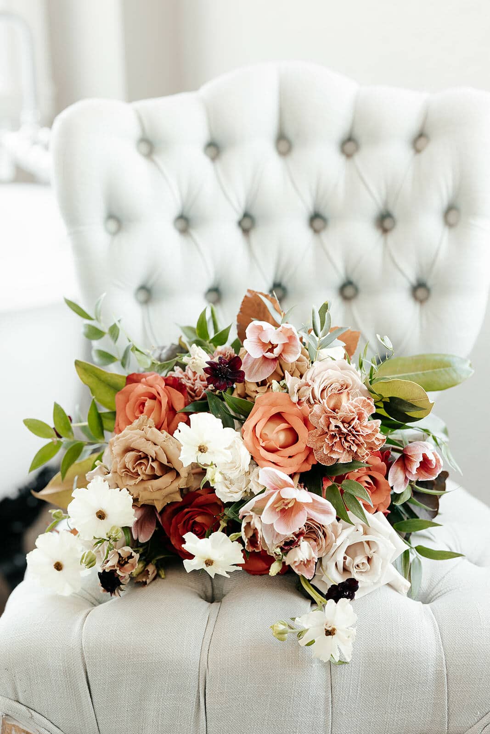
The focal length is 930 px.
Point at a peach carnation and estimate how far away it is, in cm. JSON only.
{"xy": [345, 432], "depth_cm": 79.8}
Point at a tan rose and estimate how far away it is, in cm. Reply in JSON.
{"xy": [148, 464], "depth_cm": 85.1}
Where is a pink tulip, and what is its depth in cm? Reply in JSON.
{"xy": [285, 507], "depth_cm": 79.7}
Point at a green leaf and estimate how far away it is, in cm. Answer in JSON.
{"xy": [427, 370], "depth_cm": 94.1}
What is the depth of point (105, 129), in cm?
116.1
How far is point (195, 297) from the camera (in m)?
1.245
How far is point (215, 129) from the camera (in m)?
1.214
